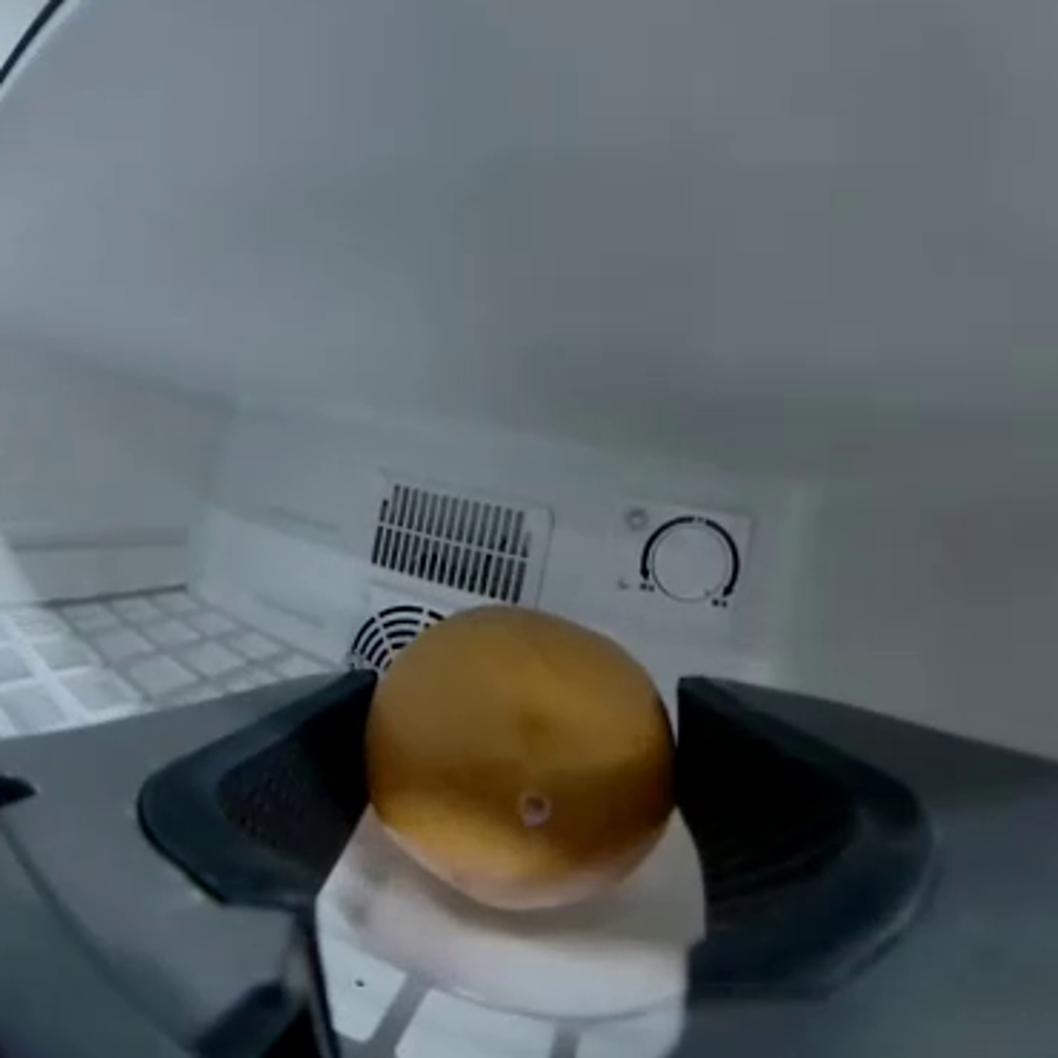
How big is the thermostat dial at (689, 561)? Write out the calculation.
Real size ≈ 4.0 cm
Edge pixels: (686, 602), (694, 516)
Apparent size = √((694 - 686)² + (602 - 516)²) = 86 px
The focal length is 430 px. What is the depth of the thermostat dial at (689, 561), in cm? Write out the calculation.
Distance from the camera = focal length · real size / apparent size = 430 · 4.0 / 86 = 20.0 cm
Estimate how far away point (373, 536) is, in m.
0.232
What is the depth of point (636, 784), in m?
0.068
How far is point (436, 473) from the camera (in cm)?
22.5
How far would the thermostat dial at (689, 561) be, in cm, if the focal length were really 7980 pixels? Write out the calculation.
Distance from the camera = focal length · real size / apparent size = 7980 · 4.0 / 86 = 371.2 cm
